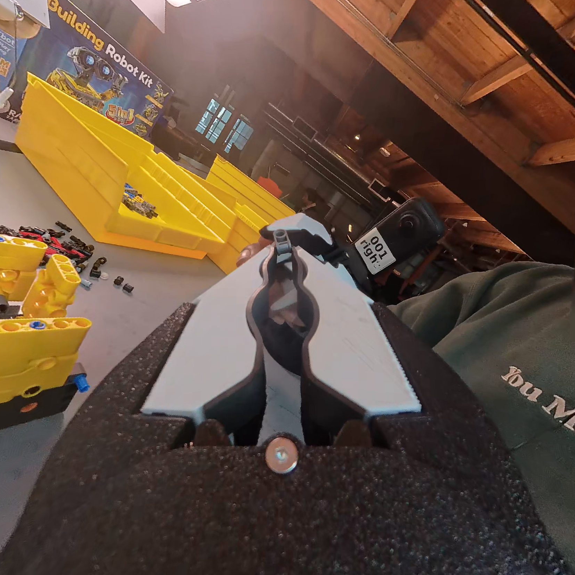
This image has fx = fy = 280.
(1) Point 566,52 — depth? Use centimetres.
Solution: 211.6
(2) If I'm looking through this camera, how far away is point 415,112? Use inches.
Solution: 142.1
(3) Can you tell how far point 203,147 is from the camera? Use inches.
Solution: 148.9
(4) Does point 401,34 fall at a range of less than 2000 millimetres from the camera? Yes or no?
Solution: no
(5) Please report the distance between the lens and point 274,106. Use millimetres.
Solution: 4858
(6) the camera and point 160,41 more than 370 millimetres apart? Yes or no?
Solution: yes
